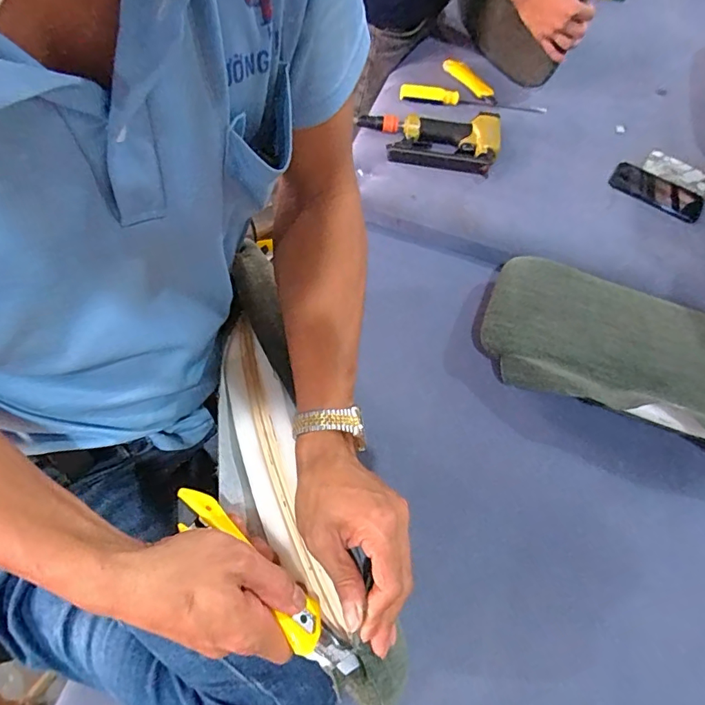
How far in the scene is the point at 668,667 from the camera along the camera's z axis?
510 millimetres

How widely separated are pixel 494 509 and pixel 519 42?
967 millimetres

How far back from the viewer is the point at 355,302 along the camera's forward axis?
0.397 m

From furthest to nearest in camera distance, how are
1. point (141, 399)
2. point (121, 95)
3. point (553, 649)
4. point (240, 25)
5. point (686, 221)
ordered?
point (686, 221), point (553, 649), point (141, 399), point (240, 25), point (121, 95)

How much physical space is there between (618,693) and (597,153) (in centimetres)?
90.4

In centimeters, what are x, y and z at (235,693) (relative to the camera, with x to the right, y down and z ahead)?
(-9.7, 28.4, 38.8)

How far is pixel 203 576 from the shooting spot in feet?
0.913

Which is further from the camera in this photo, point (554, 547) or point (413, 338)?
point (413, 338)

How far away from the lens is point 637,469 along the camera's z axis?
63.0 centimetres

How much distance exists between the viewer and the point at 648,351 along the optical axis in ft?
2.165

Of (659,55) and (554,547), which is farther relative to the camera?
(659,55)

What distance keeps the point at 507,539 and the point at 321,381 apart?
0.346 m

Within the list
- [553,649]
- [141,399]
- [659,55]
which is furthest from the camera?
[659,55]

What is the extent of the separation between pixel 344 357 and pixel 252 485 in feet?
0.423

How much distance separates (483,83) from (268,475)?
0.943 metres

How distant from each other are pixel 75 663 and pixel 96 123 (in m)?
0.473

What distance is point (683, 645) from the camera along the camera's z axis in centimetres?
52.3

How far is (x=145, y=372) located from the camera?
0.367 metres

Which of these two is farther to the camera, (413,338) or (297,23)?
(413,338)

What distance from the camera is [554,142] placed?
3.037 ft

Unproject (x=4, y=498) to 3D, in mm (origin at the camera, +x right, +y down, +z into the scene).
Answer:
(-202, 85, 270)

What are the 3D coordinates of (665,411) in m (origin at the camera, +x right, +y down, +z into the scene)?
(0.412, 0.078, 0.613)

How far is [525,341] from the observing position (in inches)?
25.22
